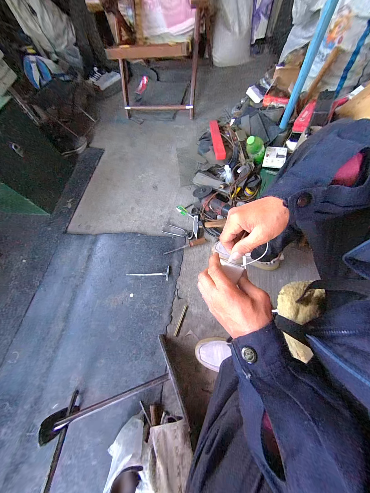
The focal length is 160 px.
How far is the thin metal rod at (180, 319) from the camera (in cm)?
64.1
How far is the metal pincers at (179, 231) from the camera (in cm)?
78.8
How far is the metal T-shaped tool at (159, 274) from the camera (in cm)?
71.4
